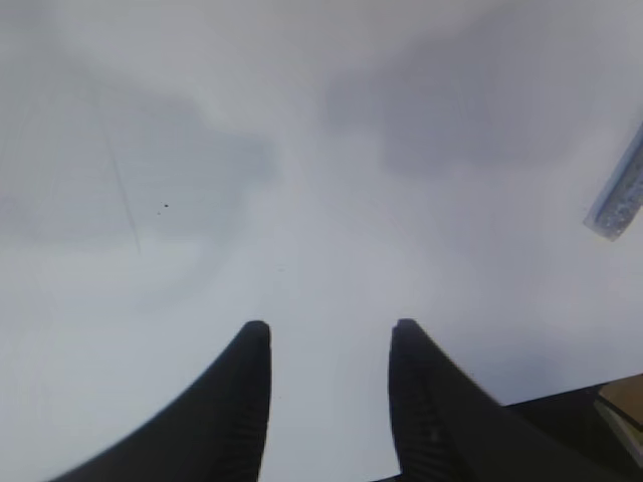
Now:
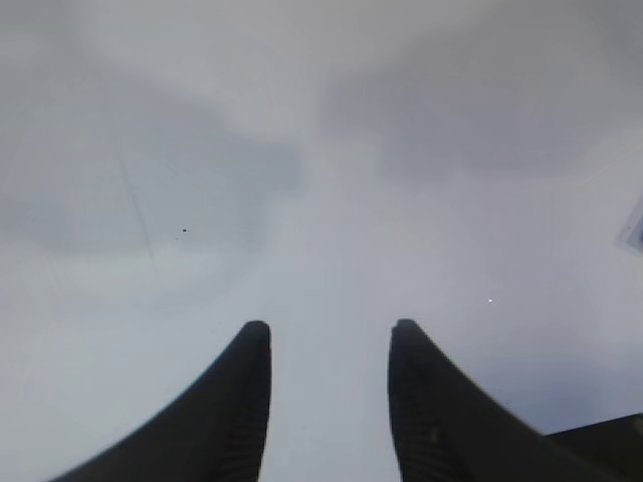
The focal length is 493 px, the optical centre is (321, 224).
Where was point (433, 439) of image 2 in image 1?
on the gripper
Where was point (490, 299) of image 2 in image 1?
[455, 273]
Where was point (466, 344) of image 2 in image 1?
[433, 316]
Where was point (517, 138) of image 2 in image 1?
[479, 121]
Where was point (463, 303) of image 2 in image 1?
[429, 277]
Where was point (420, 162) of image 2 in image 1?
[388, 142]
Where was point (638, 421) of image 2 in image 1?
[594, 390]
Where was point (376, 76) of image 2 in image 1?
[347, 61]
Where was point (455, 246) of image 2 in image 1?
[422, 222]
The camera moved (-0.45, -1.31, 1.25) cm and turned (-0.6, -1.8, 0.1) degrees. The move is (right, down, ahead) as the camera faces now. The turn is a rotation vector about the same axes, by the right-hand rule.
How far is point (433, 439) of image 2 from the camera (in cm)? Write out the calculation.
In image 1: it moves with the camera, so can't triangulate
Estimated depth: about 8.2 cm
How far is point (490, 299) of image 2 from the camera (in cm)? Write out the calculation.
In image 1: (455, 273)
Lens distortion: small
With the camera's turn undone = (455, 273) rotated by (0.6, 1.8, -0.1) degrees = (472, 268)
Disparity in y = 268 - 299 = -31 px
Pixels from centre = 268 - 224 = 44 px
Depth = (focal length * move down - pixels from centre * move ahead) / disparity = (493 * (-1.31) - 44 * 1.25) / (-31) = (-645.83 - 55) / (-31) = -700.83 / (-31) = 22.6 cm
